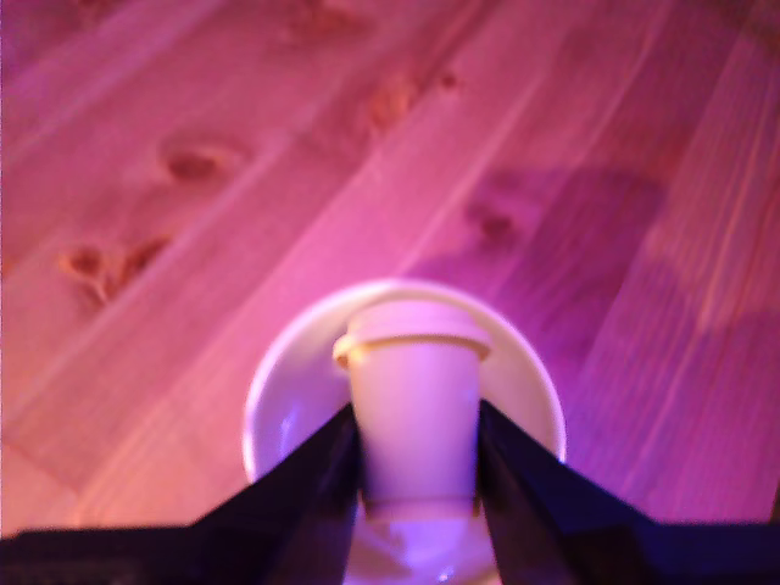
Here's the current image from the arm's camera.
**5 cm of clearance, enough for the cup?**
yep

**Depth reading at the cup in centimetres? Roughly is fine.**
approximately 12 cm

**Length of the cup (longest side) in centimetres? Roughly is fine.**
approximately 4 cm

